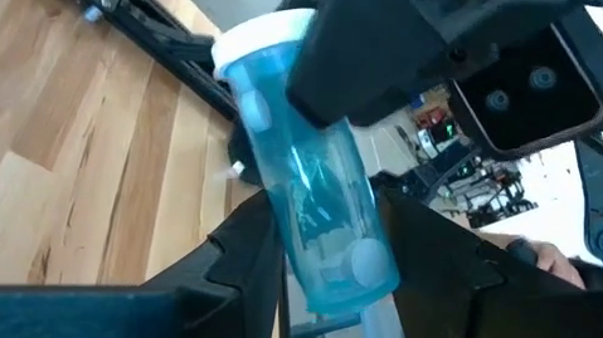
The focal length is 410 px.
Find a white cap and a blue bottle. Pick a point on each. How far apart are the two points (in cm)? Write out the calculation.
White cap: at (280, 27), depth ≈ 9.5 cm
Blue bottle: at (307, 157), depth ≈ 9.3 cm
Offset across the image ≈ 3.1 cm
Depth offset = 9.5 − 9.3 = 0.2 cm
Straight-line distance = √(offset across the image² + depth offset²) = √(3.1² + 0.2²) = 3.1 cm
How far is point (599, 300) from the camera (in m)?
0.039
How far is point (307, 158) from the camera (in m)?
0.093
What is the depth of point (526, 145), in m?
0.137
